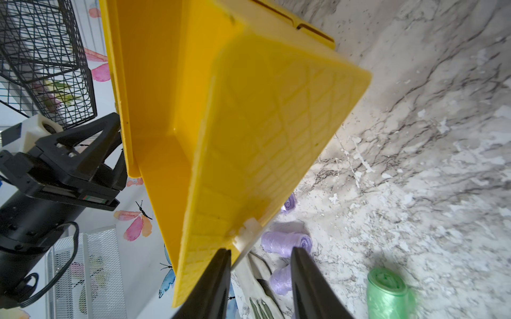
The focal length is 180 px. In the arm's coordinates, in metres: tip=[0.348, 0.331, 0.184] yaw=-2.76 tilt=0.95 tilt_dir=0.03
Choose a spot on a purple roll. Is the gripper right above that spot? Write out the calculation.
Purple roll: pixel (277, 242)
Where the gripper would land: (385, 190)
Error right in the picture ~ -0.138 m
Error up in the picture ~ -0.123 m
Picture right, in the arm's axes = (cos(yaw), sin(yaw)) = (cos(-2.76), sin(-2.76)) = (-0.928, -0.372)
Picture up, in the arm's axes = (-sin(yaw), cos(yaw)) = (0.372, -0.928)
Move = error right * picture right + error up * picture up = -0.138 * (-0.928, -0.372) + (-0.123) * (0.372, -0.928) = (0.082, 0.165) m
Goal = tip + move = (0.348, 0.331) + (0.082, 0.165) = (0.430, 0.496) m
Length of the move = sqrt(0.082**2 + 0.165**2) = 0.184 m
Lined up (within 0.02 m)? 0.184 >= 0.02, so no
